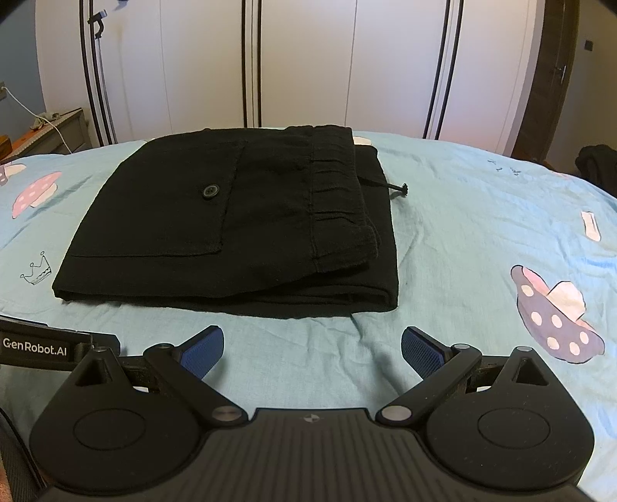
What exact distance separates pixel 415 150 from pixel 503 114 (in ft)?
3.558

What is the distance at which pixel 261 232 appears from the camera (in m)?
0.208

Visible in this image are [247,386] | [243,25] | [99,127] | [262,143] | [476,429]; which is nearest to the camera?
[476,429]

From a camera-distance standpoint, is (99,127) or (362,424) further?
(99,127)

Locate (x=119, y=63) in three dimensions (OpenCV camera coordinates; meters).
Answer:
(-0.883, -0.927, 0.819)

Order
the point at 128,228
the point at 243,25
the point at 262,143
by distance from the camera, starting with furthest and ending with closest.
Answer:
1. the point at 243,25
2. the point at 262,143
3. the point at 128,228

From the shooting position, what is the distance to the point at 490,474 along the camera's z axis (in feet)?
0.113

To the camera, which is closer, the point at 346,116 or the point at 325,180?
the point at 325,180

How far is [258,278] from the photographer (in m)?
0.193

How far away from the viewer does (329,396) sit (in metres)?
0.166

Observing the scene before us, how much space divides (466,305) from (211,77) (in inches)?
48.83

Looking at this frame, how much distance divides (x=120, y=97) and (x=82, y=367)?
58.00 inches

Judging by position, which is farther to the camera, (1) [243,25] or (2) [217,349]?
(1) [243,25]

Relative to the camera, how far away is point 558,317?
0.188 m

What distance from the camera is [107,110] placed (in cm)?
96.7

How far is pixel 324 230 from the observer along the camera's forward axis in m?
0.203

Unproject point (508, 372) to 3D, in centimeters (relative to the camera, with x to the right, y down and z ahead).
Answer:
(5.9, 3.2, 6.8)

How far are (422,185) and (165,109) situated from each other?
1229 mm

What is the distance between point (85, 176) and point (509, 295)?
639 millimetres

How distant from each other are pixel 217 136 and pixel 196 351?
0.892 ft

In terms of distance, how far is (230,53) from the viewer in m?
0.882

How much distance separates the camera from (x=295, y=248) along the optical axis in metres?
0.198

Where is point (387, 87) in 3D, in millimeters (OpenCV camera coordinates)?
(304, -745, 994)
